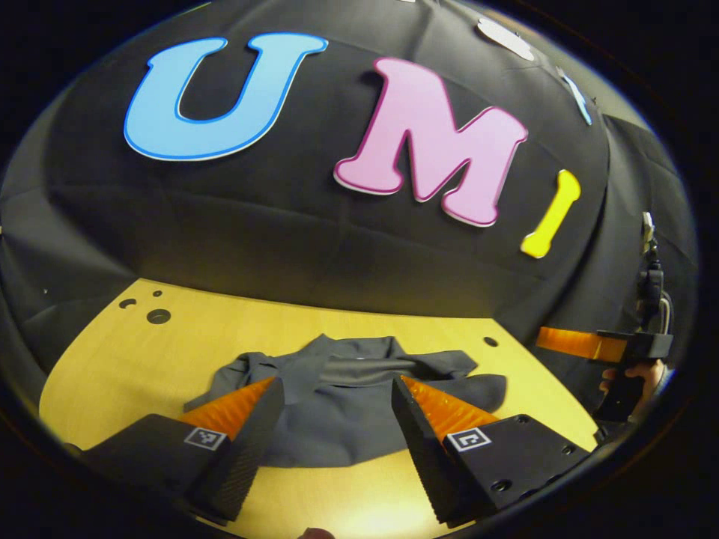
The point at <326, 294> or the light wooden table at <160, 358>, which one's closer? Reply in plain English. It's the light wooden table at <160, 358>.
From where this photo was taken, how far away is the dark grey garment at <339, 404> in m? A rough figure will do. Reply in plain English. Roughly 0.31 metres.
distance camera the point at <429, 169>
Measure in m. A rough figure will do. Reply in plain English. I'd say 0.39 metres.
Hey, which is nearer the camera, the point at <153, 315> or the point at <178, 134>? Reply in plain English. The point at <178, 134> sits closer.
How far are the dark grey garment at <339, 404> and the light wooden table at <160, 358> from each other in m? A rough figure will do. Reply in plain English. The distance is about 0.31 metres.
